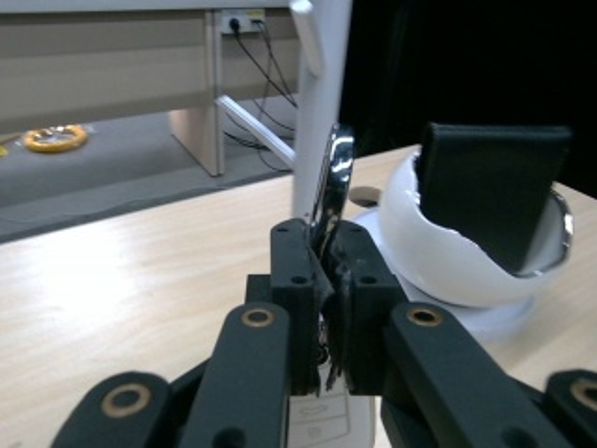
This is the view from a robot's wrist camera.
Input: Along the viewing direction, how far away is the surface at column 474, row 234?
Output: 29.8 cm
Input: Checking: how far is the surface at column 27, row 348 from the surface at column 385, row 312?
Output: 27.2 cm
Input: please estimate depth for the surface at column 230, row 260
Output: 34.9 cm
